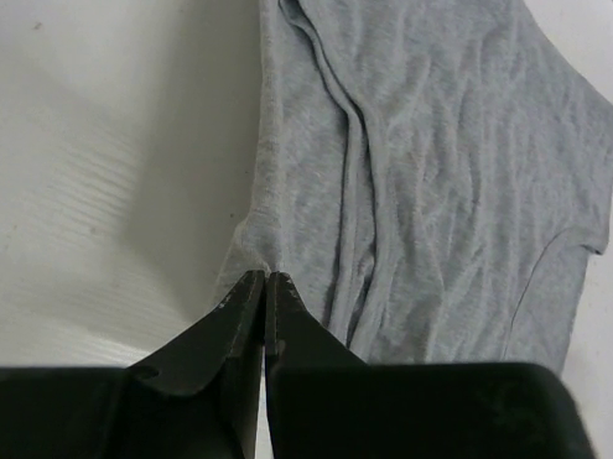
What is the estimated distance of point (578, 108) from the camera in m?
0.45

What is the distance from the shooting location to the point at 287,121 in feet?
0.85

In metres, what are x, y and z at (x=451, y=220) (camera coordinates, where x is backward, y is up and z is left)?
(-0.335, 0.006, -0.098)

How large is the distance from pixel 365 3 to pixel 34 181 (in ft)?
0.71

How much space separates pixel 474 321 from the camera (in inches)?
13.47

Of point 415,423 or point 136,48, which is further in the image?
point 136,48

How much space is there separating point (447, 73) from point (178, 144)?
0.667 feet

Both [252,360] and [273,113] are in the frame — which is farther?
[273,113]

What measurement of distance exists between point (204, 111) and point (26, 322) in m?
0.12

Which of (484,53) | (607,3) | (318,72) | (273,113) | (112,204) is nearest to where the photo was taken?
(112,204)

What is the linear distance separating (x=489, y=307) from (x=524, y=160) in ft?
0.41

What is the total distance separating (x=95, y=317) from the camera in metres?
0.20

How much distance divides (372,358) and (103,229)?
16.7 cm

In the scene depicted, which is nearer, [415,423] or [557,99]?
[415,423]

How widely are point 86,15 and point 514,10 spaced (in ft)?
1.05

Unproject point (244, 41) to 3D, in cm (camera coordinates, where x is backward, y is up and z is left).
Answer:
(-24.9, 9.8, 3.2)

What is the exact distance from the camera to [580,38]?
0.46m

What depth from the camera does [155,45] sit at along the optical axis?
22.0 cm

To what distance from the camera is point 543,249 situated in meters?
0.41

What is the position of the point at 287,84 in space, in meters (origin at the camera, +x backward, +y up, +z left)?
(-0.262, 0.079, 0.010)

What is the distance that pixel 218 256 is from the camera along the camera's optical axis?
0.777ft

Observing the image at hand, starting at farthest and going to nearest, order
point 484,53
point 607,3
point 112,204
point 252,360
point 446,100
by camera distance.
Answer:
point 607,3 > point 484,53 > point 446,100 > point 112,204 > point 252,360

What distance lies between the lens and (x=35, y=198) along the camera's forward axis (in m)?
0.19
